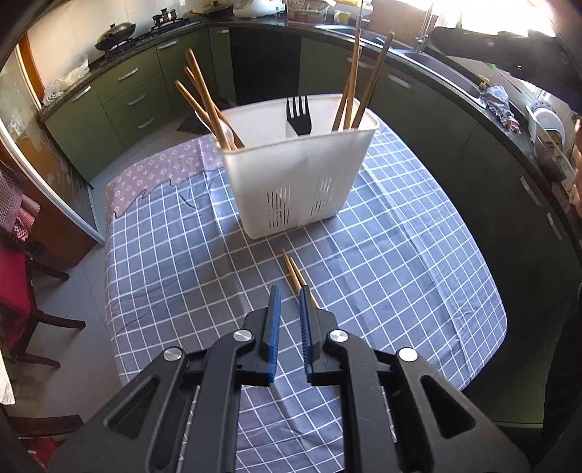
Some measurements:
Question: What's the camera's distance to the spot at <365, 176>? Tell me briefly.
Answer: The spot at <365, 176> sits about 34.6cm away.

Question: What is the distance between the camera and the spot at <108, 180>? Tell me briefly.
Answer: It's about 124.4cm away.

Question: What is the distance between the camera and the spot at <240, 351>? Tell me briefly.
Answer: Around 7.3cm.

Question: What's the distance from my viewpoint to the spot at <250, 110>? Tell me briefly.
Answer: Around 18.3cm.

